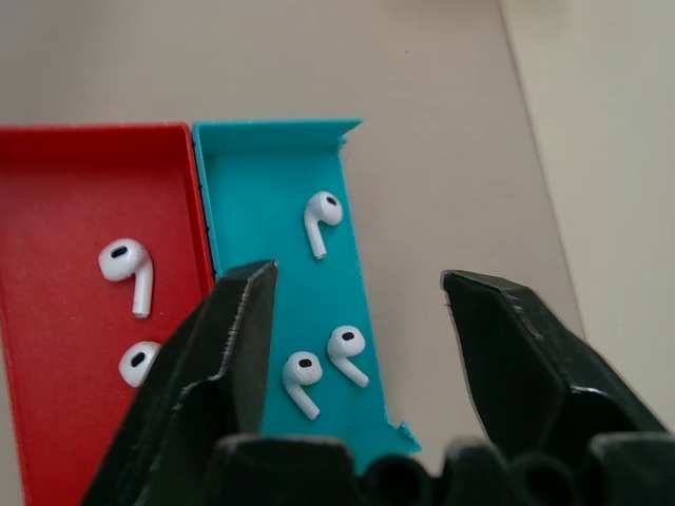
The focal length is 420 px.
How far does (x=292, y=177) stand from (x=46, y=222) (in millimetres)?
96

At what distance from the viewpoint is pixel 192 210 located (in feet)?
0.530

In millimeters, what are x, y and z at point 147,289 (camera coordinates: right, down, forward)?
(-69, 14, 155)

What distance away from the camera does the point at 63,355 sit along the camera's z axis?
14.6 cm

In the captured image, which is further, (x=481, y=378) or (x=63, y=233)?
(x=63, y=233)

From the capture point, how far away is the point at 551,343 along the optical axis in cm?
6.6

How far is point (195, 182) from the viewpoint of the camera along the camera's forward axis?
15.6cm

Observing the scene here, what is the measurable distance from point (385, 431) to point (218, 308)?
13.6 centimetres

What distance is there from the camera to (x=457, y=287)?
3.78 inches

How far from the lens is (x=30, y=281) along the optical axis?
0.146 meters

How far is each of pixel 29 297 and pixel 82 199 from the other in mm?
39

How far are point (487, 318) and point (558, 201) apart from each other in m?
0.221

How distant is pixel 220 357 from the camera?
2.46 inches

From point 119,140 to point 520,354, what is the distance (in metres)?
0.144

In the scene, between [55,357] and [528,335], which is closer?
[528,335]

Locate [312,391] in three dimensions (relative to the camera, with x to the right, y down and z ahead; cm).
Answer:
(-0.8, 5.8, 17.4)

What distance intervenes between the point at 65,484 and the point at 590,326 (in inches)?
10.89

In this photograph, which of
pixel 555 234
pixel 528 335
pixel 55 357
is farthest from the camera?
pixel 555 234

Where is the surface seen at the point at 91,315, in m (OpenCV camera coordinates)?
(-0.088, 0.023, 0.151)

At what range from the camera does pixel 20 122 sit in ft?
0.519

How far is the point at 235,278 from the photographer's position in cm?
8.1

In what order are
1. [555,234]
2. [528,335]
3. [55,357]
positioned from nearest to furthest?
[528,335] < [55,357] < [555,234]

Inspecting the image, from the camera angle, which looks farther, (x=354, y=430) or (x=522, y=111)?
(x=522, y=111)
